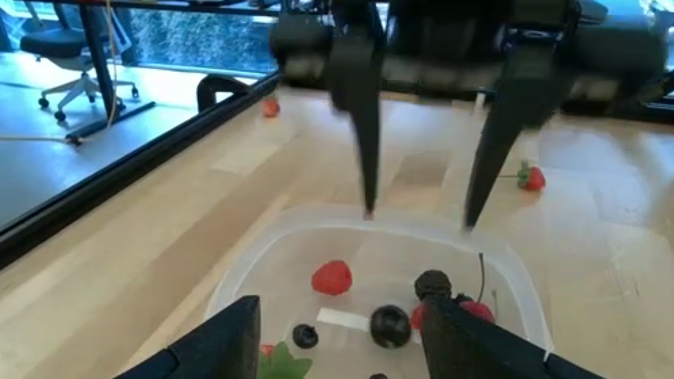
Project the fingertip-to-red berry seen at <332, 278> vector onto the approach axis: how long is it? I need it in inches. Format: JSON Answer: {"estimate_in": 6.8}
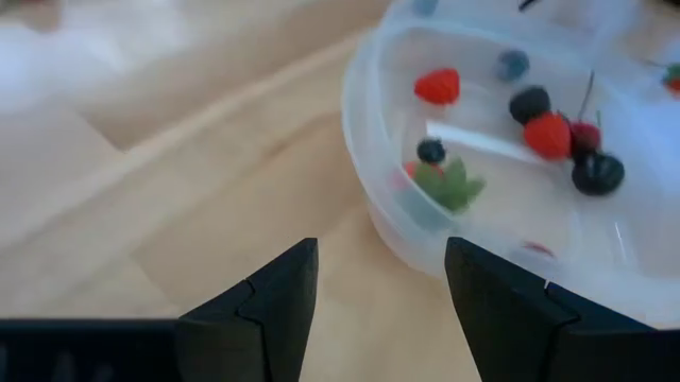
Project the fingertip-to-blueberry seen at <430, 148> vector onto the approach axis: how long is it? I need it in inches. Format: JSON Answer: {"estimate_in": 3.8}
